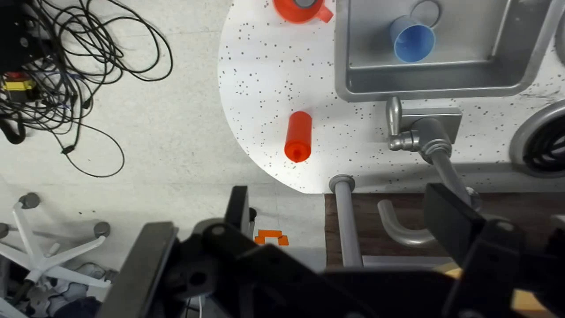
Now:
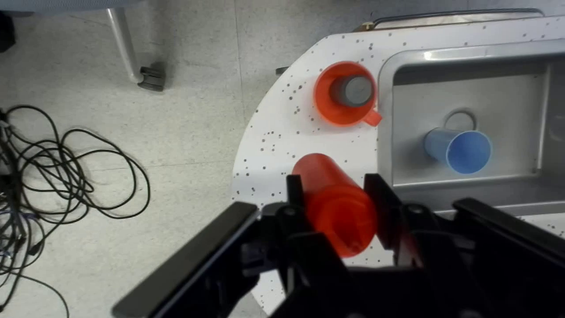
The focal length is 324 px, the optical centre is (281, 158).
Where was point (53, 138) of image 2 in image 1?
[78, 4]
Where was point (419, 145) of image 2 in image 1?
[385, 31]
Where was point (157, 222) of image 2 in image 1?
[182, 86]
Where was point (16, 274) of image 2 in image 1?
[77, 123]
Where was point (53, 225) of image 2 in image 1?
[96, 85]
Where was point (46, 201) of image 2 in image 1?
[86, 64]
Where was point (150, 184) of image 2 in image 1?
[171, 51]
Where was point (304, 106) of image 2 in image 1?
[272, 0]
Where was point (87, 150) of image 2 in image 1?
[111, 17]
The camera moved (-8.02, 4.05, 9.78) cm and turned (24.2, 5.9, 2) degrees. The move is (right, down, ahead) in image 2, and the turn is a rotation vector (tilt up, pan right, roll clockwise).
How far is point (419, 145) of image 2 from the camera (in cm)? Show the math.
Match in image 1: (385, 31)
Lens distortion: small
With the camera's turn undone = (385, 31) rotated by (-24.2, -5.9, -2) degrees = (341, 173)
Disparity in x = 341 - 419 = -78 px
Pixels from centre = 341 - 281 = 60 px
Depth = (focal length × move right - pixels from centre × move ahead) / disparity = (324 × (-8.02) - 60 × 9.78) / (-78) = (-2598.48 - 586.8) / (-78) = -3185.28 / (-78) = 40.8 cm
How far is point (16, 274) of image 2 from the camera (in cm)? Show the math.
Match in image 1: (77, 123)
Lens distortion: small
With the camera's turn undone = (77, 123) rotated by (-24.2, -5.9, -2) degrees = (15, 275)
Disparity in x = 15 - 16 = -1 px, too small to triangulate
Estimated depth ≈ 95.5 cm
